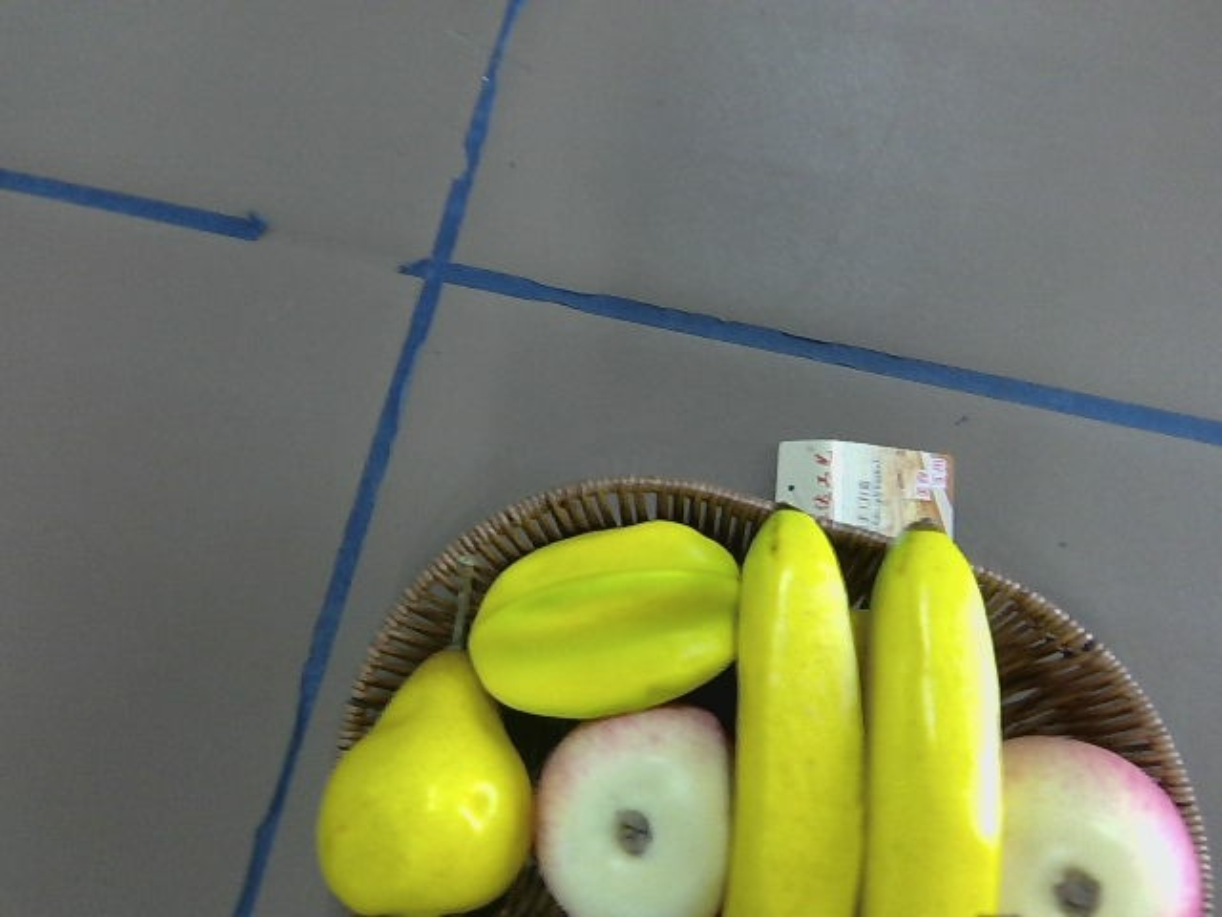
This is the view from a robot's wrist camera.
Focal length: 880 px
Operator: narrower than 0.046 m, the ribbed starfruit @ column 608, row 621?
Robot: no
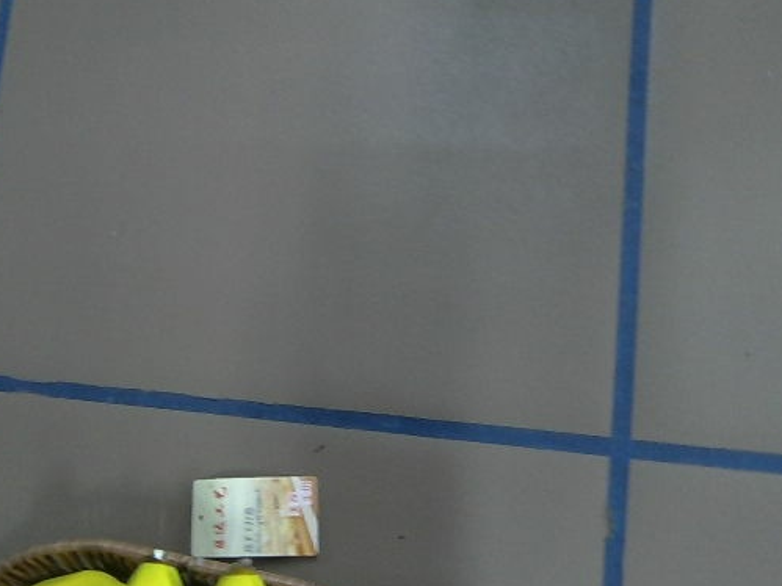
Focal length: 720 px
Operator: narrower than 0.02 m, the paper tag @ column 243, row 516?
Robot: no
